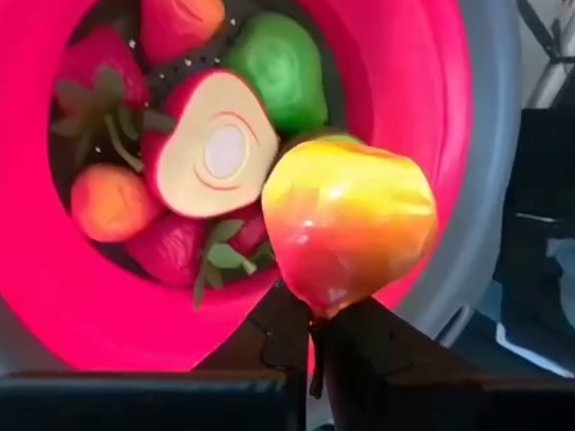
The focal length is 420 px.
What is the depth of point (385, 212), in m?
0.082
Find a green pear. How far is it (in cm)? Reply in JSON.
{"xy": [279, 72], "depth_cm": 17.2}
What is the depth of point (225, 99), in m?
0.153
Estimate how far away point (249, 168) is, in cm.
16.6
